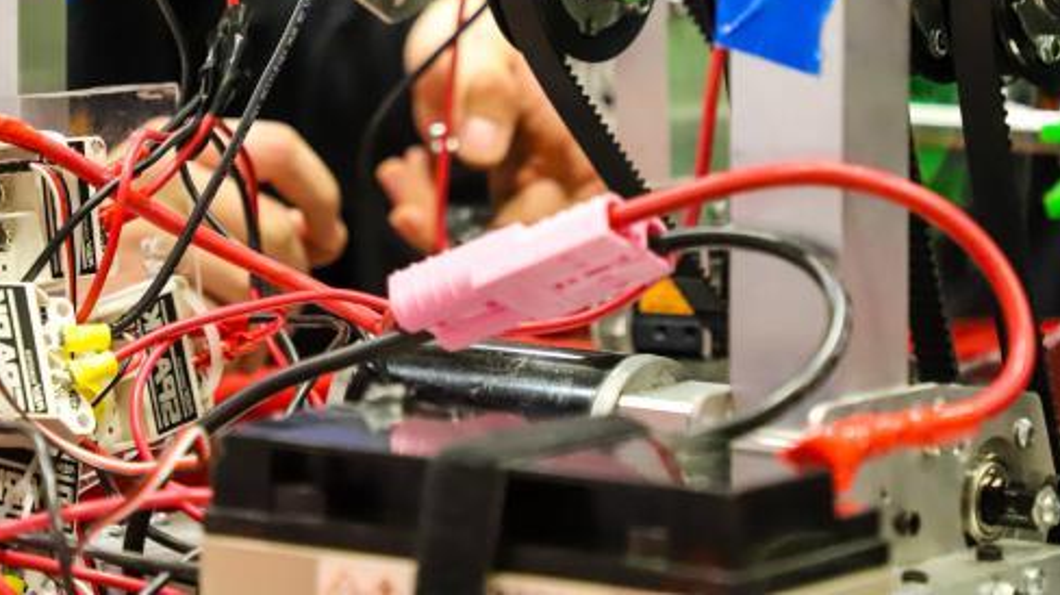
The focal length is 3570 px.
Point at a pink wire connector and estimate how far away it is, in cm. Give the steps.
Position in the image: (524, 274)
Edge pixels: (392, 309), (659, 229)
Size in the image = √((659 - 392)² + (309 - 229)²) = 279 px
Physical size ≈ 8.3 cm
Depth = focal length · physical size / size in the image = 3570 · 8.3 / 279 = 106.2 cm
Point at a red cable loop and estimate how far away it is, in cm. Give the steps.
Position in the image: (943, 218)
Edge pixels: (730, 170), (995, 413)
Size in the image = √((995 - 730)² + (413 - 170)²) = 360 px
Physical size ≈ 10.6 cm
Depth = focal length · physical size / size in the image = 3570 · 10.6 / 360 = 105.1 cm
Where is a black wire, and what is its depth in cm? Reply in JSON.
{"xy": [292, 24], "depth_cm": 132.9}
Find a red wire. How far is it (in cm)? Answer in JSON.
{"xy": [135, 203], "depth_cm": 131.5}
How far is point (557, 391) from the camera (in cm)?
115.4
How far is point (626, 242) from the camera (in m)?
1.050
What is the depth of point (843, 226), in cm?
111.4
